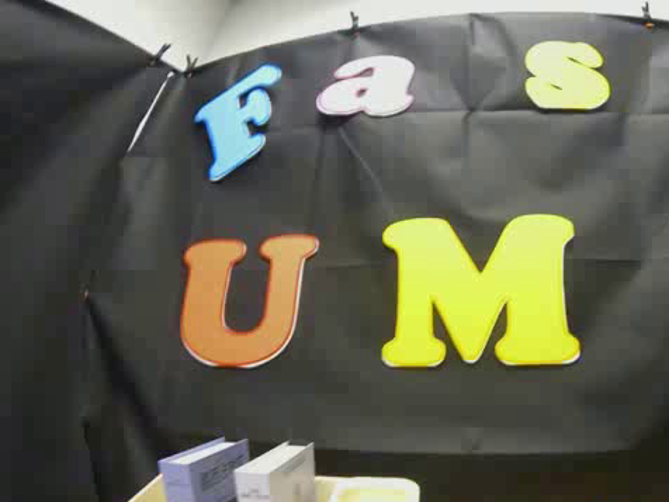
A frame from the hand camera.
Verify: the spot at pixel (647, 371) has smaller depth from the camera than the spot at pixel (290, 317). (Y/N) Y
Verify: the spot at pixel (366, 485) has smaller depth from the camera than the spot at pixel (132, 162). (Y/N) Y
Verify: the spot at pixel (661, 380) has smaller depth from the camera than the spot at pixel (527, 158). (Y/N) Y
I'd like the distance from the camera to the spot at pixel (200, 197). approximately 99.4 cm
Kindly provide the distance between the spot at pixel (647, 371) and the spot at pixel (132, 162). approximately 126.0 cm
